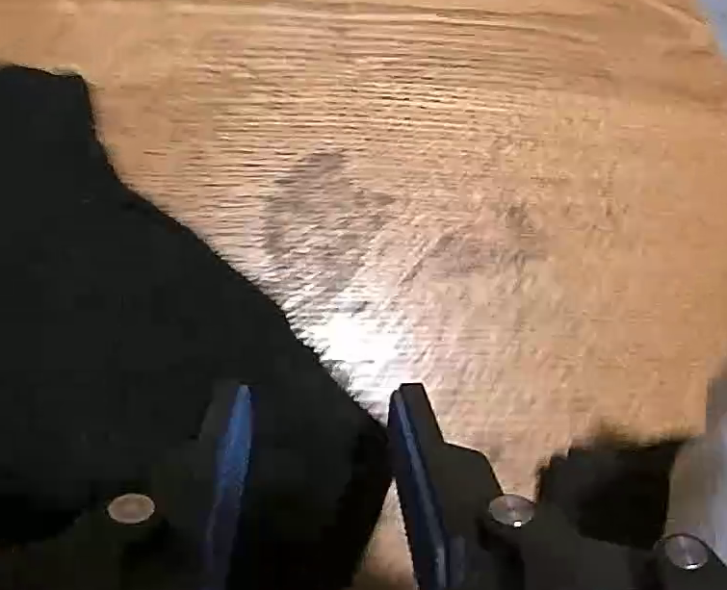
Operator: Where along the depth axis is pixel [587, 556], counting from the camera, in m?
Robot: ~0.073 m
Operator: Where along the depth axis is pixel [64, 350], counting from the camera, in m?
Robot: ~0.167 m
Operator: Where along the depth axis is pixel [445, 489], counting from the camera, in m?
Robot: ~0.087 m
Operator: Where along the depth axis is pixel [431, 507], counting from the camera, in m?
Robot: ~0.084 m
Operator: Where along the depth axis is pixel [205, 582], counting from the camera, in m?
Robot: ~0.069 m
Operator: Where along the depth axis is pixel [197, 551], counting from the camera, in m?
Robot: ~0.072 m
